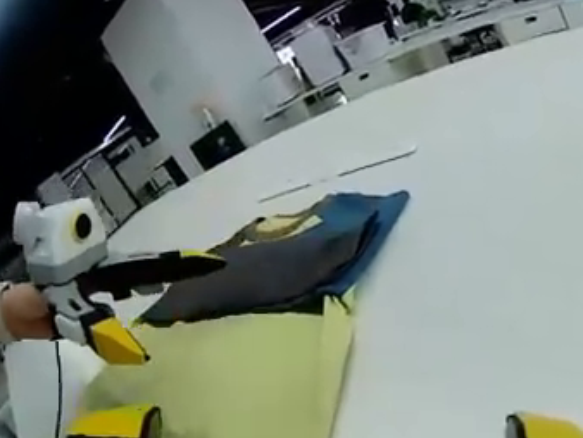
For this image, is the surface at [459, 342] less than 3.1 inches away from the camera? nope
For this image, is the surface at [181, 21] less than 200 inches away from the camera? yep
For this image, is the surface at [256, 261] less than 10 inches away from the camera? nope
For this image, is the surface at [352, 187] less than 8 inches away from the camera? nope
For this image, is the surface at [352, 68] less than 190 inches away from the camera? yep
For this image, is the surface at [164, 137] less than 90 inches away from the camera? nope
